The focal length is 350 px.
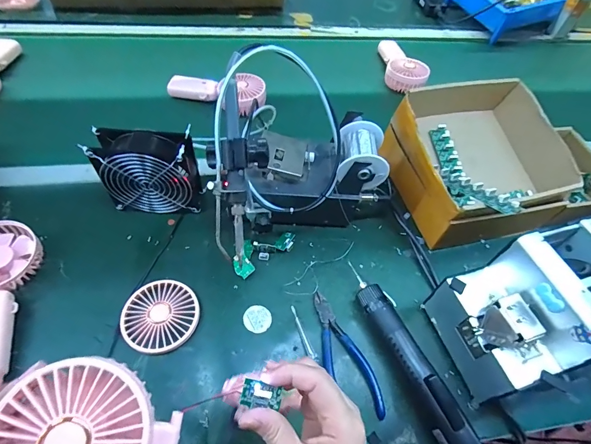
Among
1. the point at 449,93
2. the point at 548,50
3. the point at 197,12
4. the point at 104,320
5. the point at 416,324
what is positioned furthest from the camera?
the point at 548,50

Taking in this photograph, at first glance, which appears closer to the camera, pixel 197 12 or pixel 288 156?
pixel 288 156

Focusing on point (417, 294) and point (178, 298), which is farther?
point (417, 294)

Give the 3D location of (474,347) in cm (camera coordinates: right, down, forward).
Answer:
(19.3, 13.6, 37.4)

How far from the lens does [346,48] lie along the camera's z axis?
850 millimetres

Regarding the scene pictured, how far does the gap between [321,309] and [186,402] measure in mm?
185

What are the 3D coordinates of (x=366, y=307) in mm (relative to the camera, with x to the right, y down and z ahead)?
(88, 105, 428)

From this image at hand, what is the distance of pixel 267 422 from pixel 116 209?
1.259 feet

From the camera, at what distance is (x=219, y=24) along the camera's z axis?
83.8 centimetres

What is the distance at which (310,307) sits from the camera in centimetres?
44.5

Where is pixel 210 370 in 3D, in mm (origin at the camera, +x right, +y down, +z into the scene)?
(-97, 168, 391)

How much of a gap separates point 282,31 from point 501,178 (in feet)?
1.967

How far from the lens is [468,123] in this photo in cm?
57.4

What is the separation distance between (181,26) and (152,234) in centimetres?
58.2

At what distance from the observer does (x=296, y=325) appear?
42.9 centimetres

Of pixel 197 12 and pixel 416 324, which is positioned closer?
pixel 416 324

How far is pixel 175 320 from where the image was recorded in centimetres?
41.1

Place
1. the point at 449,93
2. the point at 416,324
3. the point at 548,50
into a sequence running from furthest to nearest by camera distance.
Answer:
the point at 548,50 > the point at 449,93 > the point at 416,324

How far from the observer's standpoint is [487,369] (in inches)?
14.37

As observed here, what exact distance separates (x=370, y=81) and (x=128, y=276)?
0.718m

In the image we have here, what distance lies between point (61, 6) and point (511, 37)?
1.103m

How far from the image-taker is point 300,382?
251 mm

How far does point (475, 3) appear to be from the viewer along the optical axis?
0.932m
